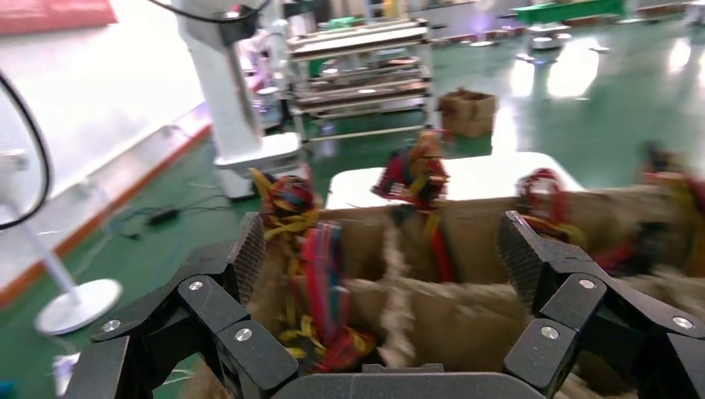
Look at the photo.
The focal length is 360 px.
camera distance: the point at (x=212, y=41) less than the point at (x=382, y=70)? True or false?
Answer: True
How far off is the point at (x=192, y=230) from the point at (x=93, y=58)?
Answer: Roughly 1.71 m
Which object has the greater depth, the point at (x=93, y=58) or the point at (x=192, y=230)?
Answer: The point at (x=93, y=58)
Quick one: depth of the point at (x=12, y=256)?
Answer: Roughly 2.21 m
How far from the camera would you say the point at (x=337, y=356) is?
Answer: Roughly 0.26 m
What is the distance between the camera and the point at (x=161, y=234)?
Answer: Roughly 2.53 m
